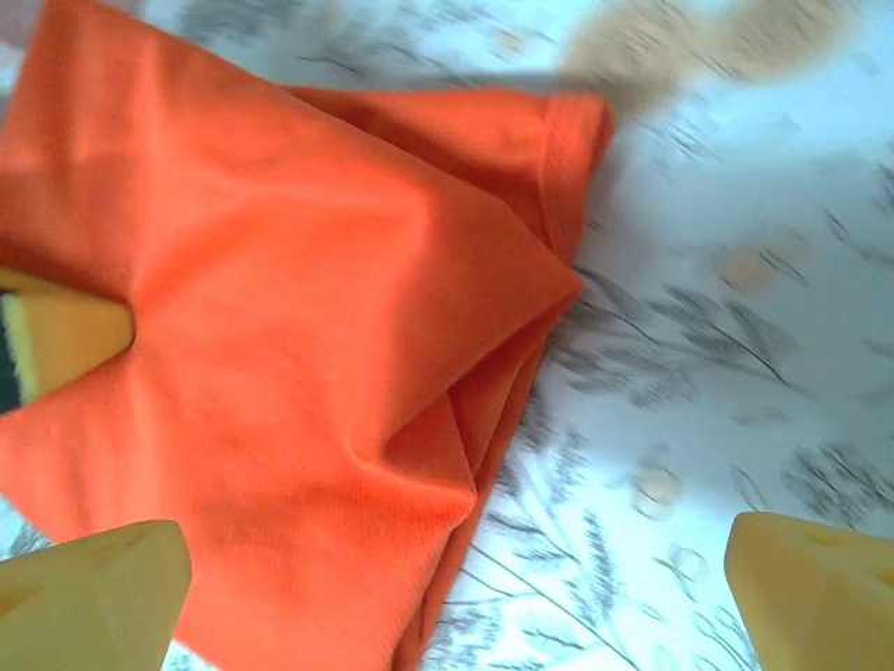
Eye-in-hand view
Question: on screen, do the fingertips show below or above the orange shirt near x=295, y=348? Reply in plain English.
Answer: The fingertips appear below the orange shirt near x=295, y=348 in the photo.

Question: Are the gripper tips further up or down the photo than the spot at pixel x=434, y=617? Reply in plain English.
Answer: The gripper tips are further up in the photo.

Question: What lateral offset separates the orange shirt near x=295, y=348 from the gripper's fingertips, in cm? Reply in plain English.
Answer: The off-center distance of the orange shirt near x=295, y=348 from the gripper centerline is 5cm left.

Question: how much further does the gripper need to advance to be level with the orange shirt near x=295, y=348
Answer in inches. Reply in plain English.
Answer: The forward distance from the fingertips along the approach axis to the orange shirt near x=295, y=348 is 3in.

